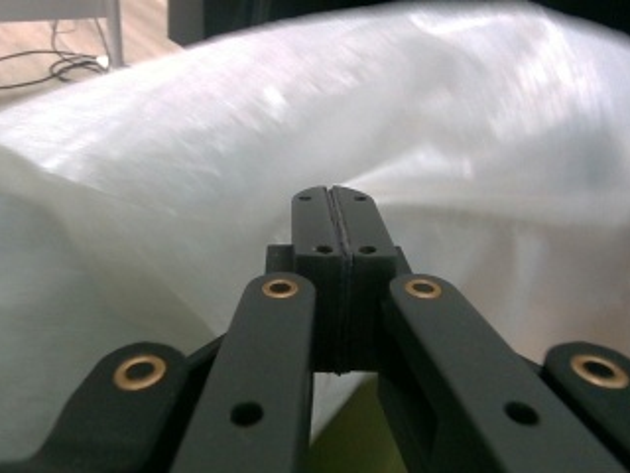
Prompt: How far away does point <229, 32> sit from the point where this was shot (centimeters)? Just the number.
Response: 164.3

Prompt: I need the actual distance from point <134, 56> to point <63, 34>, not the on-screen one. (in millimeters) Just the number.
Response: 355

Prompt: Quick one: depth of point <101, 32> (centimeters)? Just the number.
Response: 209.0

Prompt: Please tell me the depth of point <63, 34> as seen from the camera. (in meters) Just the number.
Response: 2.073

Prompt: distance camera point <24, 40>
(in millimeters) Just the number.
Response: 1953

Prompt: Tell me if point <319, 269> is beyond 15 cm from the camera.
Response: No.

